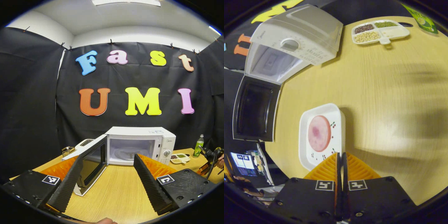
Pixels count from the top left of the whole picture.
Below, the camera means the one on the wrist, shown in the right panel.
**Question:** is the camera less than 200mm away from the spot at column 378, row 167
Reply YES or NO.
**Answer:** YES

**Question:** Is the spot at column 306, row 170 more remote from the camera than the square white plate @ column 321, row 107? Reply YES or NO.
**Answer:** YES

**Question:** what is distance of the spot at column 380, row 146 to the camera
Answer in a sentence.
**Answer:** From where the picture was taken, the spot at column 380, row 146 is about 132mm away.

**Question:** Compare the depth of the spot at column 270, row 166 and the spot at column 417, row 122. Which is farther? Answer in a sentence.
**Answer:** From the camera's viewpoint, the farther of the spot at column 270, row 166 and the spot at column 417, row 122 is the spot at column 270, row 166.

